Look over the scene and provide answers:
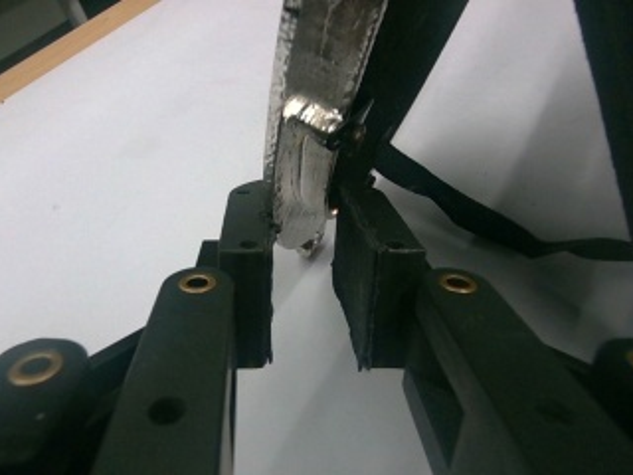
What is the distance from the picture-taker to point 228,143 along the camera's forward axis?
0.691ft

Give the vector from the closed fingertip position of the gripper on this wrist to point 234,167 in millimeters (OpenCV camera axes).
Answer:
(-33, -28, 90)

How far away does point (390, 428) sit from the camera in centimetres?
12.0

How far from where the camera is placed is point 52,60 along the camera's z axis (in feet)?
1.121

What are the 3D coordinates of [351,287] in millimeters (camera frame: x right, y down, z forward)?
(7, 11, 97)

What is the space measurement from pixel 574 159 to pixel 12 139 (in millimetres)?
287

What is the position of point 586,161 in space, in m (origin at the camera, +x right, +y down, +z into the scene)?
(0.105, -0.030, 0.177)

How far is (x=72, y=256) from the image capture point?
0.564ft

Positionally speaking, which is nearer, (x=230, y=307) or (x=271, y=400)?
(x=230, y=307)

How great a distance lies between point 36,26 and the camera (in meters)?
1.505

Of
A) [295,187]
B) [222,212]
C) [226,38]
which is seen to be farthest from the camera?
[226,38]

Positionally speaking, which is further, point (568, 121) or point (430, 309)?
point (568, 121)

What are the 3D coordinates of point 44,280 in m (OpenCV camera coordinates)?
(-0.111, 0.017, 0.165)

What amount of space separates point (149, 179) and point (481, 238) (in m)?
0.147

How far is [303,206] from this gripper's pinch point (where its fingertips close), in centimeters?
0.7

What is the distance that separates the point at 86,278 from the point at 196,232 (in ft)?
0.156

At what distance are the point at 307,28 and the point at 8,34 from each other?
1.870 m

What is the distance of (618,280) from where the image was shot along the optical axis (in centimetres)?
14.3

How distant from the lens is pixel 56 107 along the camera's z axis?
0.254 meters

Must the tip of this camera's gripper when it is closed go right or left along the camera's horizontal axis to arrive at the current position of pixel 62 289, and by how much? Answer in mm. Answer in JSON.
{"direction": "left", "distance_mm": 95}

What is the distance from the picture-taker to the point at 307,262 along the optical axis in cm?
15.9

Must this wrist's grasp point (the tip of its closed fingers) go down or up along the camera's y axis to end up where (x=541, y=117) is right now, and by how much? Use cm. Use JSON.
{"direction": "up", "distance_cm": 4.8}

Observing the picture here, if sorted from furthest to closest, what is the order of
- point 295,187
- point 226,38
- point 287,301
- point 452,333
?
1. point 226,38
2. point 287,301
3. point 295,187
4. point 452,333

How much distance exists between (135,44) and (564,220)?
0.967 ft

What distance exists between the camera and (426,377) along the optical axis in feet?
0.263

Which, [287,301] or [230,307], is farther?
[287,301]

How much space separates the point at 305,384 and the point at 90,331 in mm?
81
